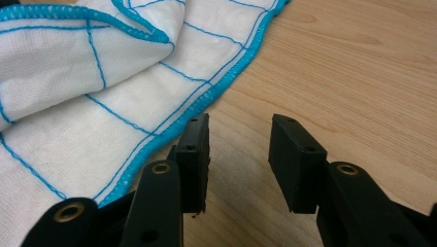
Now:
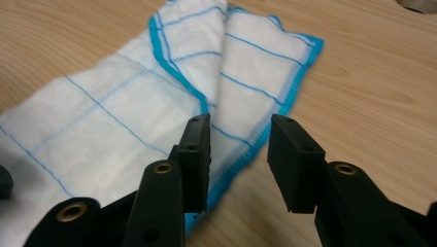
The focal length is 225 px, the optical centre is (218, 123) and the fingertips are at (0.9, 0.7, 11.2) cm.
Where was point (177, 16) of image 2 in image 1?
out of view
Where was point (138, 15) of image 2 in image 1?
out of view
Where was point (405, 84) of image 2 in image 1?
[373, 28]
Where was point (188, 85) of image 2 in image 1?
[147, 25]
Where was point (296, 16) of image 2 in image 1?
out of view
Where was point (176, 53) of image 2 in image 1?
[137, 2]
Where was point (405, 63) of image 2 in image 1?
[374, 8]
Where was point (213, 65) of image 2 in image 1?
[176, 9]
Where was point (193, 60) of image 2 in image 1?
[154, 5]
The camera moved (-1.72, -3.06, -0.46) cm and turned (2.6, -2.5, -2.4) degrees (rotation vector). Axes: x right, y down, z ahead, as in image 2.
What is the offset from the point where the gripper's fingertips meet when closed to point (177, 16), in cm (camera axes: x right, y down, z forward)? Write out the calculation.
In image 1: out of view, so can't triangulate
Depth ≈ 19.7 cm
Right of the camera = (x - centre x) · depth / focal length = (177 - 218) · 19.7 / 225 = -3.6 cm
Down from the camera = (y - centre y) · depth / focal length = (16 - 123) · 19.7 / 225 = -9.4 cm
From the fingertips = (right, down, depth) - fingertips = (-3.6, -9.4, 19.7) - (0.9, 0.7, 11.2) = (-4.5, -10.1, 8.5) cm
Is that point where the fingertips would close? no
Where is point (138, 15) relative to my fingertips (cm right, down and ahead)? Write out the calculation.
In image 1: out of view, so can't triangulate
Depth ≈ 23.5 cm
Right of the camera = (x - centre x) · depth / focal length = (138 - 218) · 23.5 / 225 = -8.4 cm
Down from the camera = (y - centre y) · depth / focal length = (15 - 123) · 23.5 / 225 = -11.3 cm
From the fingertips = (right, down, depth) - fingertips = (-8.4, -11.3, 23.5) - (0.9, 0.7, 11.2) = (-9.3, -12.0, 12.3) cm
Is that point where the fingertips would close? no
